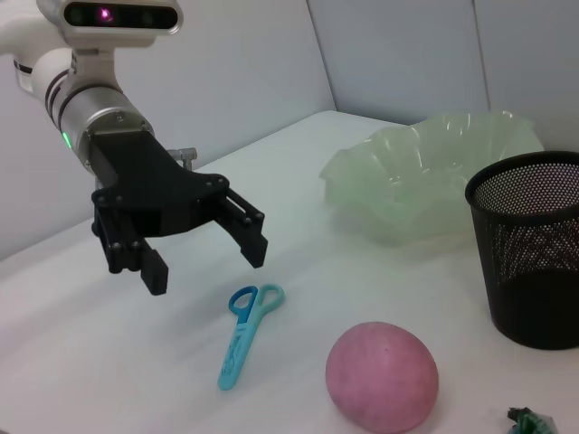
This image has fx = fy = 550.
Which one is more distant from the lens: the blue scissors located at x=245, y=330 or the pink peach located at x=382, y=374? the blue scissors
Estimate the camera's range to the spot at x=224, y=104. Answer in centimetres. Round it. 91 centimeters
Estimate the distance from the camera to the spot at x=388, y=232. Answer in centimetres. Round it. 54 centimeters
